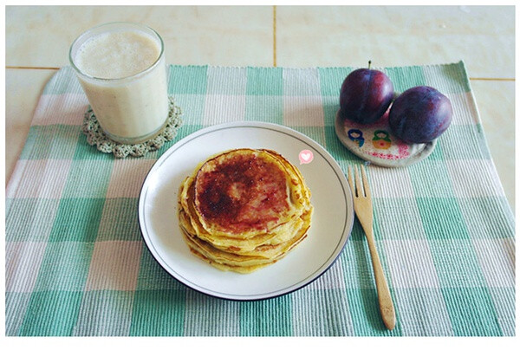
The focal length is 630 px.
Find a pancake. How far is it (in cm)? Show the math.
Pixel: (243, 209)
Edge pixels: (179, 224), (309, 193)
Size in the image = √((309 − 179)² + (224 − 193)²) = 134 px
True size ≈ 11.6 cm
Depth = focal length × true size / size in the image = 630 × 11.6 / 134 = 54.5 cm
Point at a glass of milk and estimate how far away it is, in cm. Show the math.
Pixel: (123, 79)
Edge pixels: (105, 24), (145, 140)
Size in the image = √((145 − 105)² + (140 − 24)²) = 123 px
True size ≈ 12.0 cm
Depth = focal length × true size / size in the image = 630 × 12.0 / 123 = 61.5 cm
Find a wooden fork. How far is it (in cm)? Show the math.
Pixel: (367, 226)
Edge pixels: (355, 169), (392, 328)
Size in the image = √((392 − 355)² + (328 − 169)²) = 163 px
True size ≈ 15.3 cm
Depth = focal length × true size / size in the image = 630 × 15.3 / 163 = 59.1 cm
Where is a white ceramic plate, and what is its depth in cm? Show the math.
Pixel: (274, 274)
Edge pixels: (139, 208), (352, 215)
Size in the image = √((352 − 139)² + (215 − 208)²) = 213 px
True size ≈ 19.2 cm
Depth = focal length × true size / size in the image = 630 × 19.2 / 213 = 56.8 cm
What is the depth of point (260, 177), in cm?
56.2
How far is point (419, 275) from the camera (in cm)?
56.7
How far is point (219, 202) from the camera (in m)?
0.551
